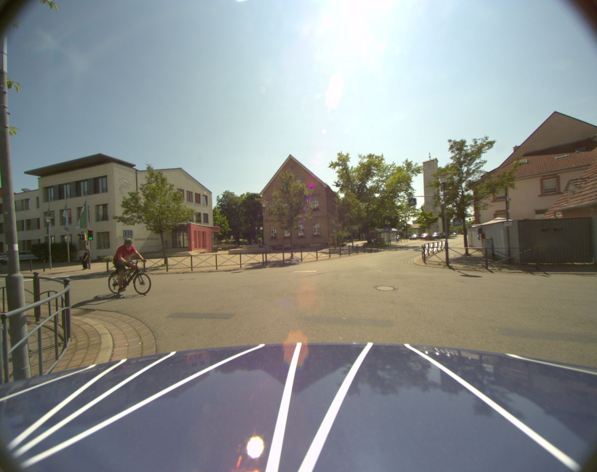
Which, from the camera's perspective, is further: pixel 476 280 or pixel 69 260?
pixel 69 260

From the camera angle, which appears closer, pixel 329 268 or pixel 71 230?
pixel 329 268

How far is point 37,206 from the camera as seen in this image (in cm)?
3276

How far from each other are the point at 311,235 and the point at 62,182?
110 feet

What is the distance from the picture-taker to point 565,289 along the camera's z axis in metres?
5.96

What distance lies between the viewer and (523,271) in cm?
872

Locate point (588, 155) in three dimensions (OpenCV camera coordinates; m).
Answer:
(28.32, -8.05, 20.54)

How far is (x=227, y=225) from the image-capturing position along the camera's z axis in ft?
144

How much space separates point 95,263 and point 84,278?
538 inches

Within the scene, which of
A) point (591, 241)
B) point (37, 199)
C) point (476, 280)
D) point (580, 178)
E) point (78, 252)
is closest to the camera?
point (476, 280)

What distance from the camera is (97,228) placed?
2472 centimetres

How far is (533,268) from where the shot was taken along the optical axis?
9053 millimetres

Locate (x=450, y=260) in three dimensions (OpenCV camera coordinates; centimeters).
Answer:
(916, 135, 1275)

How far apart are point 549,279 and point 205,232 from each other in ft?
116

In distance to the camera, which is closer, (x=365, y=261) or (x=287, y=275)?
(x=287, y=275)

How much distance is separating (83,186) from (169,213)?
20.6 m

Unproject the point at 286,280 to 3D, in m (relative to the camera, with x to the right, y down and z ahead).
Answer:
(-0.53, 1.74, 8.58)

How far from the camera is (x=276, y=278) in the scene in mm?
9345

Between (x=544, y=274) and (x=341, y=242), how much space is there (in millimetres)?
29432

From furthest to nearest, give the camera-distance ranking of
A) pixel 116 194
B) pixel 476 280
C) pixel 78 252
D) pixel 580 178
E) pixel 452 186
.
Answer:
pixel 78 252 → pixel 116 194 → pixel 580 178 → pixel 452 186 → pixel 476 280

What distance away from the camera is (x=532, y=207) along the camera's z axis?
863 inches

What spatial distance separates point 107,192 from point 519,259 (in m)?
35.6

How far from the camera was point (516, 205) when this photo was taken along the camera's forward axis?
22801mm
